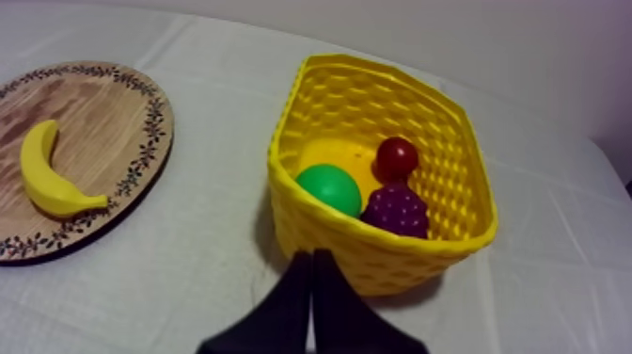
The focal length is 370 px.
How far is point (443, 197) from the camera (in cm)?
34.1
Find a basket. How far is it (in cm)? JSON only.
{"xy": [376, 255], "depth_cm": 23.0}
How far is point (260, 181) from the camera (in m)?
0.351
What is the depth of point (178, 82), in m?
0.425
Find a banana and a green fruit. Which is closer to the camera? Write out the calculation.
Banana: at (48, 174), depth: about 24.4 cm
Green fruit: at (329, 188), depth: about 27.8 cm
Depths: 24.4 < 27.8
Closer: banana
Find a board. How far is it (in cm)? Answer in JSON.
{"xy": [103, 113], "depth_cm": 35.4}
